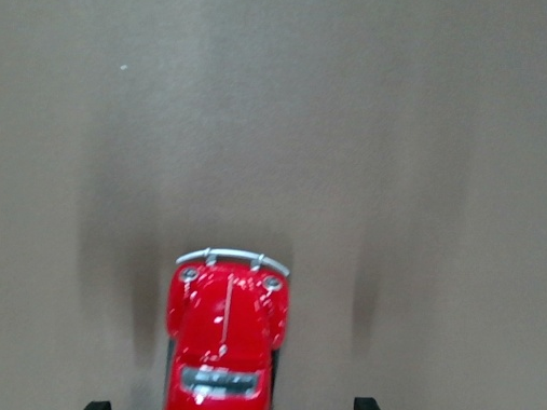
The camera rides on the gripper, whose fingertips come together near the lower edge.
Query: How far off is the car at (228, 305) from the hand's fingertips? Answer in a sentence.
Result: The fingertips are 0.049 m from the car.
